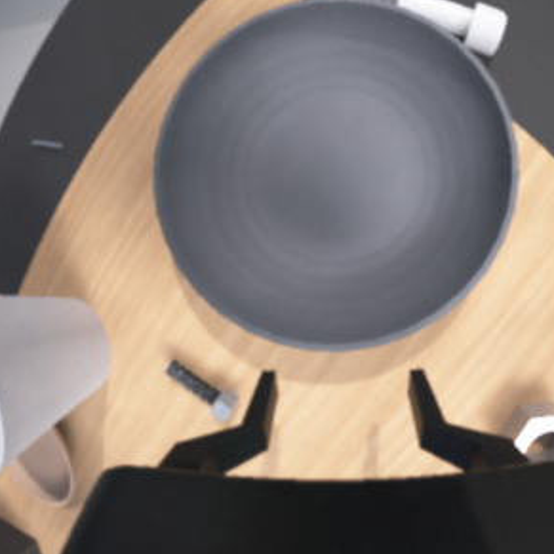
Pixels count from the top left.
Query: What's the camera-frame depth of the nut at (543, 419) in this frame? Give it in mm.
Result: Approximately 145 millimeters
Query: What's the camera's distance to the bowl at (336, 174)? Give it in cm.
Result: Approximately 17.7 centimeters
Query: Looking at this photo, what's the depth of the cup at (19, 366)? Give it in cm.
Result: Approximately 14.0 centimeters
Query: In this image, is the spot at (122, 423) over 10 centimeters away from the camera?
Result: Yes
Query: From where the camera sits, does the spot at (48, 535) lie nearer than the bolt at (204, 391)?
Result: No
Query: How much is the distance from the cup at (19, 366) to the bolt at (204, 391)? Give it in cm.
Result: Approximately 9.1 centimeters
